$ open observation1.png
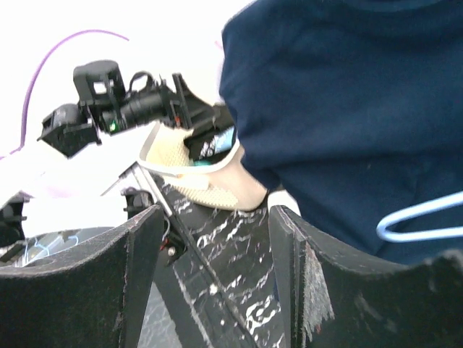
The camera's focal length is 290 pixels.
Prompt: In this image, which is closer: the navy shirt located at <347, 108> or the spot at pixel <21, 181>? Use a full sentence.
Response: Of the navy shirt located at <347, 108> and the spot at pixel <21, 181>, the camera is closer to the navy shirt located at <347, 108>.

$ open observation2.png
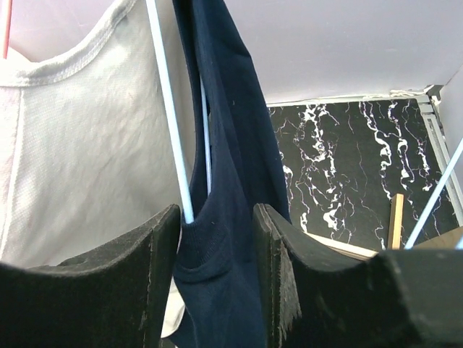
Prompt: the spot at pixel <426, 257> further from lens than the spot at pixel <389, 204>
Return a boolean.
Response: false

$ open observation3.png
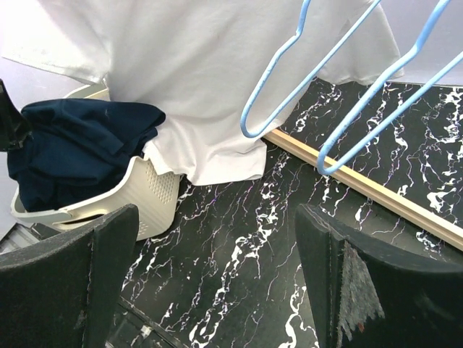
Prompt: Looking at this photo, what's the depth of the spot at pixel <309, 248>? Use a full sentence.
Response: The spot at pixel <309, 248> sits 0.12 metres from the camera.

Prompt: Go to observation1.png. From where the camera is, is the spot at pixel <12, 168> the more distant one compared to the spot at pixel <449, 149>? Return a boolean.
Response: true

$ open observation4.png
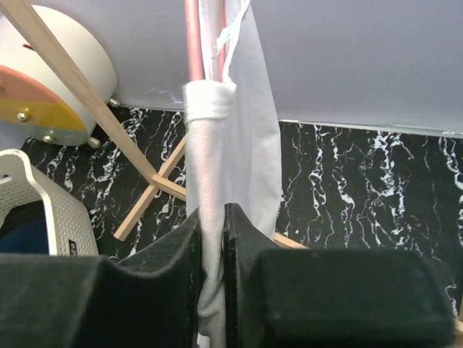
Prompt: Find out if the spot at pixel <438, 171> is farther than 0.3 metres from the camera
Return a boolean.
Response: true

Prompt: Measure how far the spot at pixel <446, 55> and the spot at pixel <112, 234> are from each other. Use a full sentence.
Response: A string stretched from the spot at pixel <446, 55> to the spot at pixel <112, 234> would measure 0.69 metres.

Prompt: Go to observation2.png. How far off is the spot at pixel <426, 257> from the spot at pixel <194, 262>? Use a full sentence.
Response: distance from the spot at pixel <194, 262> to the spot at pixel <426, 257> is roughly 0.13 metres

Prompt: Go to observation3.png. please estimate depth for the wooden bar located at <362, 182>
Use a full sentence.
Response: Looking through the camera, the wooden bar located at <362, 182> is about 0.51 metres away.

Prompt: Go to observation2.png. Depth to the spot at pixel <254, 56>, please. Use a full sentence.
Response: The spot at pixel <254, 56> appears at a camera distance of 0.61 metres.

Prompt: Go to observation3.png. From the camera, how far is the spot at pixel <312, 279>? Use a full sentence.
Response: The camera depth at the spot at pixel <312, 279> is 0.12 metres.

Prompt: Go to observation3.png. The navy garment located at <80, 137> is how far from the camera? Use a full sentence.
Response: From where the picture was taken, the navy garment located at <80, 137> is about 0.49 metres away.

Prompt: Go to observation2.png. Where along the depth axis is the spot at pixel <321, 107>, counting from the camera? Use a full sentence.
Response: The spot at pixel <321, 107> lies at roughly 0.69 metres from the camera.

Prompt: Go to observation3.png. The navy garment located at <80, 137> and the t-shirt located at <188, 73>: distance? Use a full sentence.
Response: The estimated distance from the t-shirt located at <188, 73> to the navy garment located at <80, 137> is 0.22 metres.

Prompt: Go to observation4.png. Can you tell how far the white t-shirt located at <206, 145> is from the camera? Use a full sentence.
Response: The white t-shirt located at <206, 145> lies at roughly 0.12 metres from the camera.

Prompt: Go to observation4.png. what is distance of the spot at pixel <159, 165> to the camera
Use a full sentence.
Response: The range from the camera to the spot at pixel <159, 165> is 0.64 metres.

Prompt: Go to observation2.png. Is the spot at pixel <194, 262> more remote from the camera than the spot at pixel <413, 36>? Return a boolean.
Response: false

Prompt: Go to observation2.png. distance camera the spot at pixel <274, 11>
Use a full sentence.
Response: The distance between the camera and the spot at pixel <274, 11> comes out to 0.52 metres.

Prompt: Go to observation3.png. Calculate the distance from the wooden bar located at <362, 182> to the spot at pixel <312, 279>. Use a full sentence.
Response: Measured point to point, the wooden bar located at <362, 182> and the spot at pixel <312, 279> are 0.44 metres apart.

